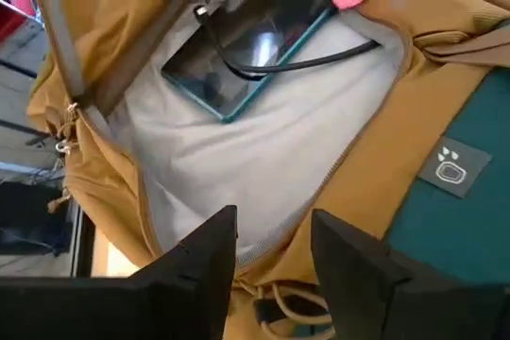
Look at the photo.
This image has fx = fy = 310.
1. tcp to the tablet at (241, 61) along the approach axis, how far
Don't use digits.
seven inches
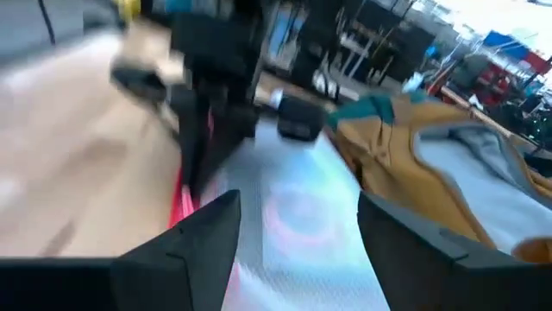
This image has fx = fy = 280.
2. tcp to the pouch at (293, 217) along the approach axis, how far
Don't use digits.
five inches
